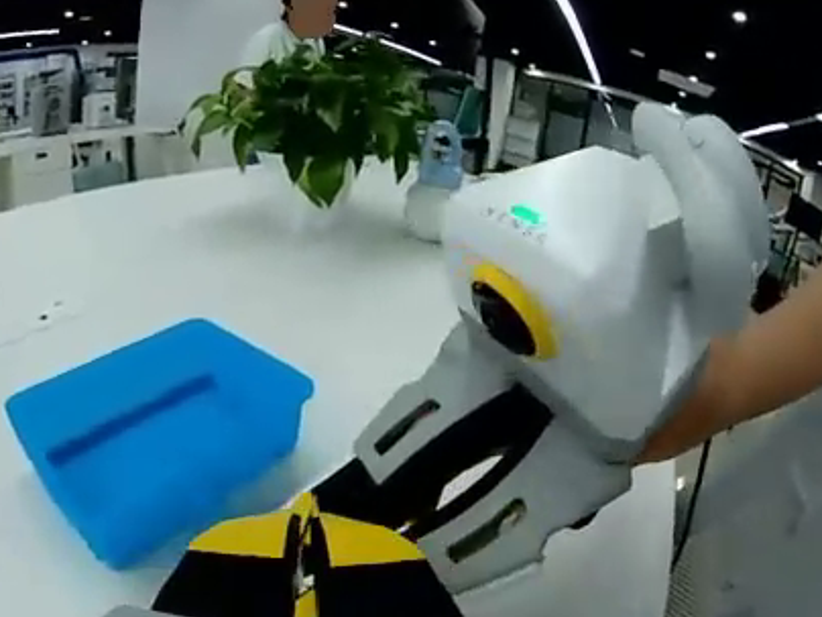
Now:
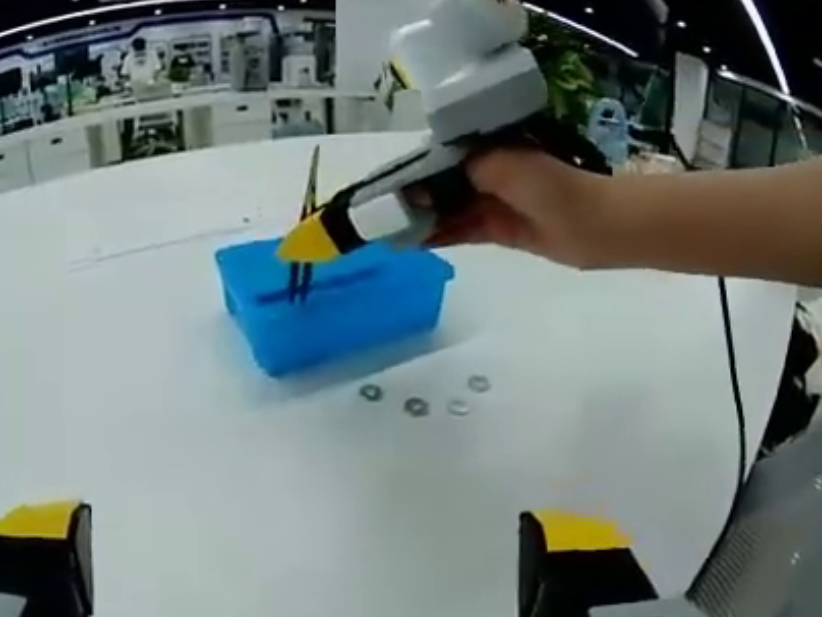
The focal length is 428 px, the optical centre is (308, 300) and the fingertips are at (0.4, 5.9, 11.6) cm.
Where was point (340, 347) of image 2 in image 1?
[188, 509]
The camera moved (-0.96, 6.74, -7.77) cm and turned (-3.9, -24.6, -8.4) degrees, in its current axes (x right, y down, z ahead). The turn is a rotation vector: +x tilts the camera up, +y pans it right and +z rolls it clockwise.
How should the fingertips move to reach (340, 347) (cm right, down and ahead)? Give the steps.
In image 1: (188, 509)
Lens distortion: too large to triangulate
Depth ~ 31.4 cm
Right of the camera = (x - centre x) * depth / focal length = (340 - 308) * 31.4 / 428 = 2.3 cm
Down from the camera = (y - centre y) * depth / focal length = (347 - 300) * 31.4 / 428 = 3.4 cm
From the fingertips = (right, down, depth) - fingertips = (2.3, 3.4, 31.4) - (0.4, 5.9, 11.6) = (1.9, -2.5, 19.8) cm
Between the fingers? no
